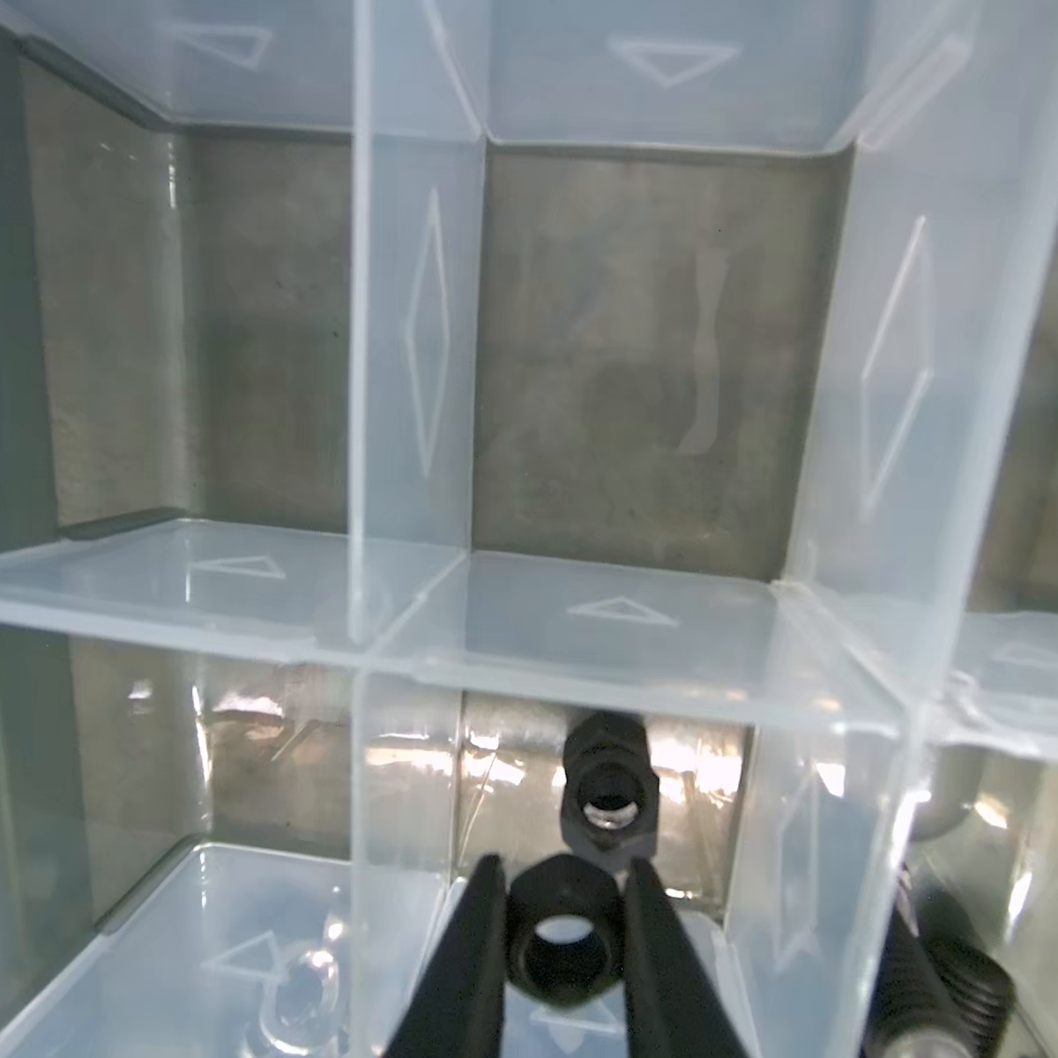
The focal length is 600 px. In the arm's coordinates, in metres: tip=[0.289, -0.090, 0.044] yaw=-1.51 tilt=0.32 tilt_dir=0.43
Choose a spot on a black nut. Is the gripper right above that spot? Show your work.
Black nut: pixel (611, 791)
Going straight down, the gripper lands at: (552, 885)
Offset right in the image ≈ 0.008 m
Offset up in the image ≈ 0.003 m
Image right, in the arm's axes = (cos(yaw), sin(yaw)) = (cos(-1.51), sin(-1.51)) = (0.061, -0.998)
Image up, in the arm's axes = (-sin(yaw), cos(yaw)) = (0.998, 0.061)
Move = offset right × image right + offset up × image up = 0.008 × (0.061, -0.998) + 0.003 × (0.998, 0.061) = (0.003, -0.008) m
New position = tip + move = (0.289, -0.090) + (0.003, -0.008) = (0.292, -0.098) m
Length of the move = √(0.003² + (-0.008)²) = 0.009 m
Lined up (within 0.02 m)? 0.009 < 0.02, so yes
